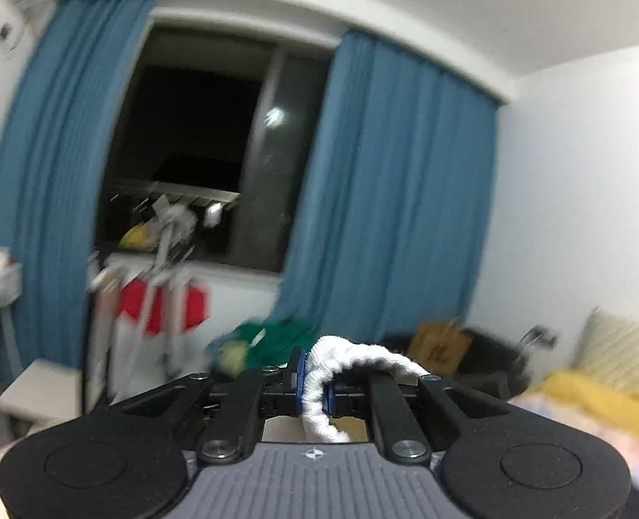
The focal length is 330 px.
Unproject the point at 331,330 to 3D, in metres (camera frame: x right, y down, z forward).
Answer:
(0.069, 0.419, 1.898)

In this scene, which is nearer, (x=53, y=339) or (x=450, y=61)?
(x=53, y=339)

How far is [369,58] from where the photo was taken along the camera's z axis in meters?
1.82

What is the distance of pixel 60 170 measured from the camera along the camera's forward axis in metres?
1.28

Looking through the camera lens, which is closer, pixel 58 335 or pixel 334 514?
pixel 334 514

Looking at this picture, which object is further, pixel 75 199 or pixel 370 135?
pixel 370 135

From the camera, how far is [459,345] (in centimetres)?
184.1

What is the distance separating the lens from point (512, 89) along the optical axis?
1.98 metres

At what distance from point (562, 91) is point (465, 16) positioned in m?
0.80

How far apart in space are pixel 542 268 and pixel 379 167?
1.19 metres

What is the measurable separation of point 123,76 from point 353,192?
1.53 metres

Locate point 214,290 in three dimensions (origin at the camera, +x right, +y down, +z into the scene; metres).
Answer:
(-0.576, 0.169, 1.724)

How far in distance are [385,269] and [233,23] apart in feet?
6.07

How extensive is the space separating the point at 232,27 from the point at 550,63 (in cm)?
218.0

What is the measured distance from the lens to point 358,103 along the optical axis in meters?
1.84

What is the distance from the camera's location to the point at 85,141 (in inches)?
52.29

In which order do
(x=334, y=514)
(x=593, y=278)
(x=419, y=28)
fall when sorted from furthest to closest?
1. (x=419, y=28)
2. (x=593, y=278)
3. (x=334, y=514)

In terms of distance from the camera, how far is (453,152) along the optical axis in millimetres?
2083

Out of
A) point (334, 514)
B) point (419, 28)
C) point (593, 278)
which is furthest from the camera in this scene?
point (419, 28)

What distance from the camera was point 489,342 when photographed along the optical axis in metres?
1.73

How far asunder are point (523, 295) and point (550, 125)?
1148 millimetres

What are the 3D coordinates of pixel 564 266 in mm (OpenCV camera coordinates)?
(1402, 18, 1476)

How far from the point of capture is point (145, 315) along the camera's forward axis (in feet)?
3.84
